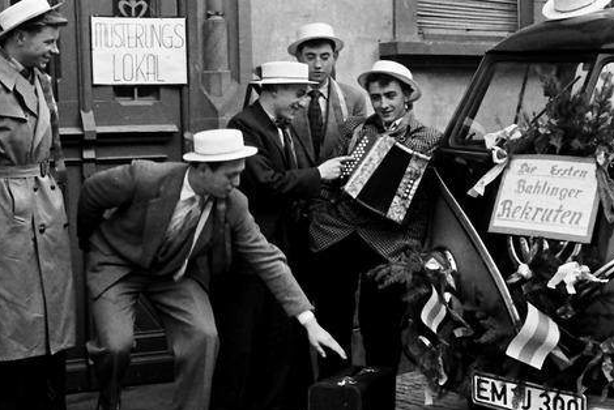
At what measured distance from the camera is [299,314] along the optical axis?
560 cm

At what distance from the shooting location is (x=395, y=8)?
27.8 ft

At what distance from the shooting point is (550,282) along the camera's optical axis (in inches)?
208

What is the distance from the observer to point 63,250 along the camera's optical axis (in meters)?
5.61

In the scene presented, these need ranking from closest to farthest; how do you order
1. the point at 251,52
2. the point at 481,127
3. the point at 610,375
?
the point at 610,375, the point at 481,127, the point at 251,52

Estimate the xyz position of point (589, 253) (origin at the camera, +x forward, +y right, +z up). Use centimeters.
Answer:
(532, 124, -21)

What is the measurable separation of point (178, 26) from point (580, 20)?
2.32m

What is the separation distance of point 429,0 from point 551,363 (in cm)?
426

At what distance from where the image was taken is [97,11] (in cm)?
676

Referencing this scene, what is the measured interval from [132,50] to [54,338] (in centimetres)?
204

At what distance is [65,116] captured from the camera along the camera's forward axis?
6.66 metres

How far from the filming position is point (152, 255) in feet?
18.3

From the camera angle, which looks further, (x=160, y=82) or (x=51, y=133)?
(x=160, y=82)

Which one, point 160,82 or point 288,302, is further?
point 160,82

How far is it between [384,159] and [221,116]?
1.37 m

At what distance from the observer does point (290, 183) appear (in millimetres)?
5995

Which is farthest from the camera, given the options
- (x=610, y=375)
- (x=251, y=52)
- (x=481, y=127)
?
(x=251, y=52)

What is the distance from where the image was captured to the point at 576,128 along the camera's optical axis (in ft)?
18.1

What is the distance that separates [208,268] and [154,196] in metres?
0.62

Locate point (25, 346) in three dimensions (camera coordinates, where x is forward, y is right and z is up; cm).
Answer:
(538, -126, -63)

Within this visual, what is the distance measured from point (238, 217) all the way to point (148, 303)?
46.0 inches

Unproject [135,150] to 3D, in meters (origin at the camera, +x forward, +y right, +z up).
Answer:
(6.93, -0.99, 0.31)

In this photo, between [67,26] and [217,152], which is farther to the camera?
[67,26]
